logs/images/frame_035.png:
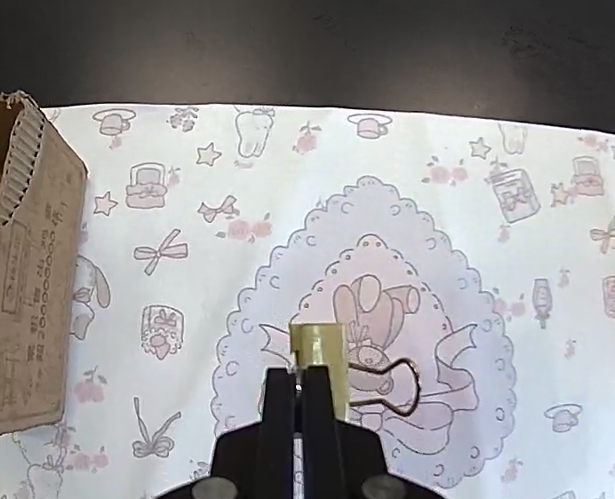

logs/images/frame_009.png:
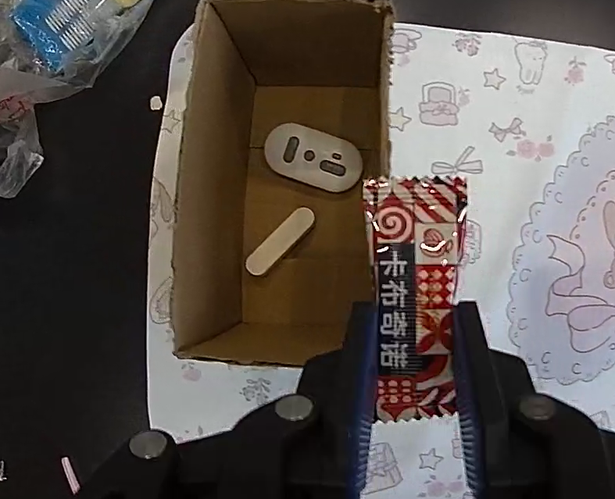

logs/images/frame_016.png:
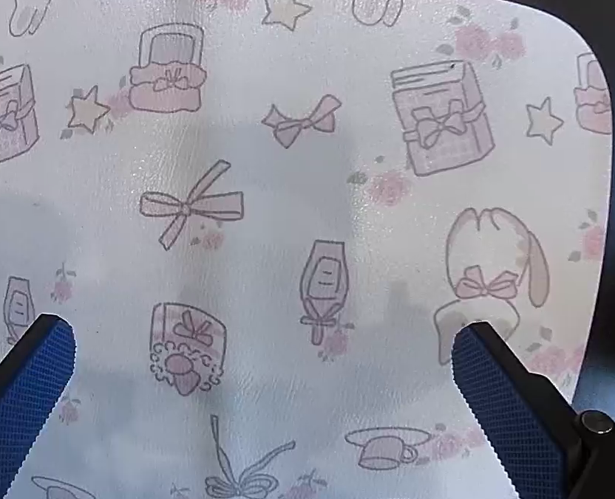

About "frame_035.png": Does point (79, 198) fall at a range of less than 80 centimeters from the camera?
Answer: yes
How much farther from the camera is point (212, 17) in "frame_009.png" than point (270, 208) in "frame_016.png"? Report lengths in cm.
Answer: 8.9
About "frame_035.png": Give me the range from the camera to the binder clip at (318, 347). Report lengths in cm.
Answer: 13.8
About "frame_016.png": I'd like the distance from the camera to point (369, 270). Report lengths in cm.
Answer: 16.6
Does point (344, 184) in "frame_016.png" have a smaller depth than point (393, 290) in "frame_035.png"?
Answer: yes
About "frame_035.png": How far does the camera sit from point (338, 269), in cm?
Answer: 40.6
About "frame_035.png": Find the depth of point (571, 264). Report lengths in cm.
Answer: 42.3
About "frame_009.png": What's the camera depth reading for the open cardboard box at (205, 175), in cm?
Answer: 27.8
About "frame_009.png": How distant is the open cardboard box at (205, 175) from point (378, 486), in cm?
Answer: 27.1
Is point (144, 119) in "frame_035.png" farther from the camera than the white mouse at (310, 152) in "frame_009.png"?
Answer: yes
